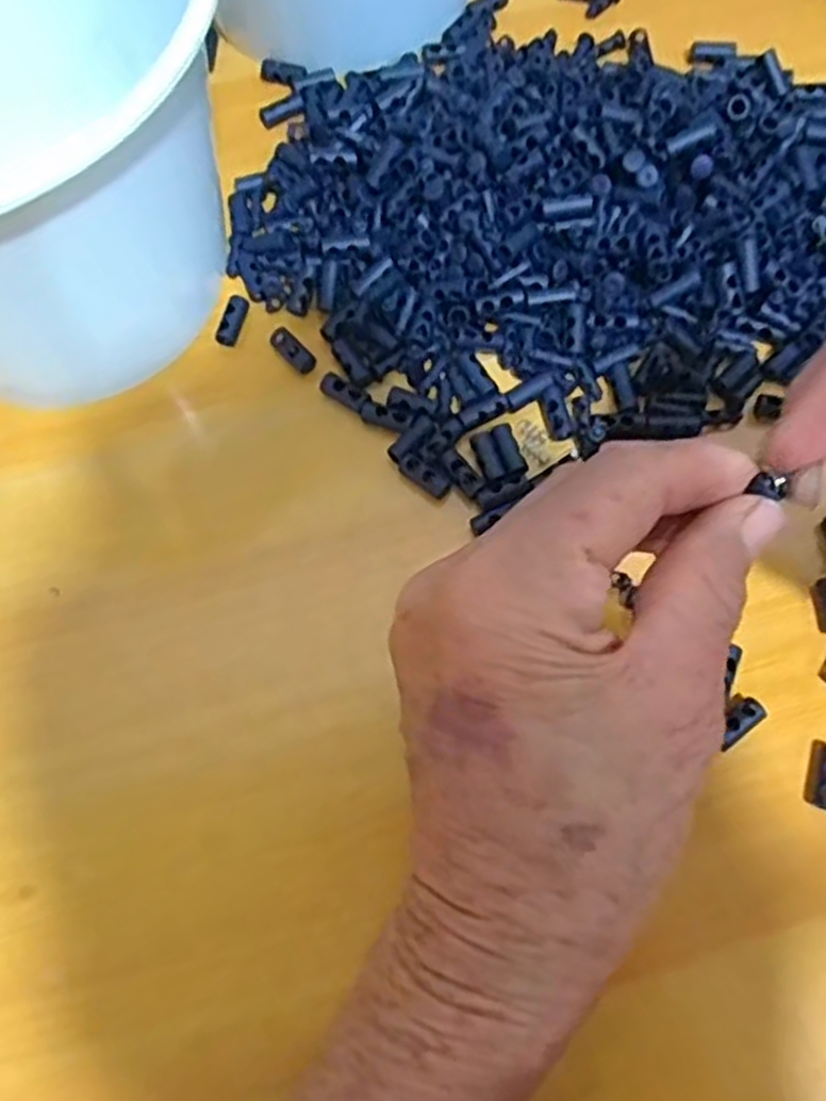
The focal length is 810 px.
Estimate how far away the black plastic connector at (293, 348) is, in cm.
29.7
